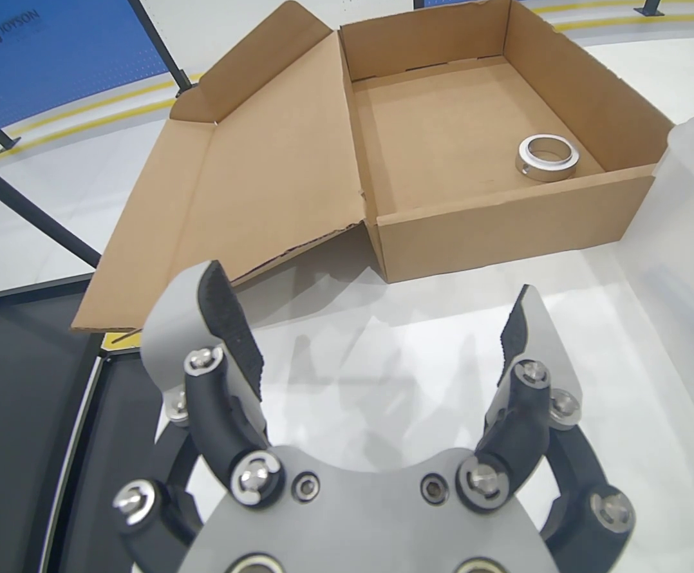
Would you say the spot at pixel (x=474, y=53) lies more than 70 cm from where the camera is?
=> no
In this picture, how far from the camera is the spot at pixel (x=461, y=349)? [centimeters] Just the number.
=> 20.2
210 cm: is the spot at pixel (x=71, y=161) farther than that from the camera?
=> no
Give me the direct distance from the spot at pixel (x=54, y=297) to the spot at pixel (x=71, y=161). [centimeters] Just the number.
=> 107.5
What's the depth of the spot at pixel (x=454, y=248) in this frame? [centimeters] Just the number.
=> 20.4
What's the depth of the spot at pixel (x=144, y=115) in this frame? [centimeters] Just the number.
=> 126.8
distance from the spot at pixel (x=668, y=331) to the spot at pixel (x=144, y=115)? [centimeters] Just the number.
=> 172.1
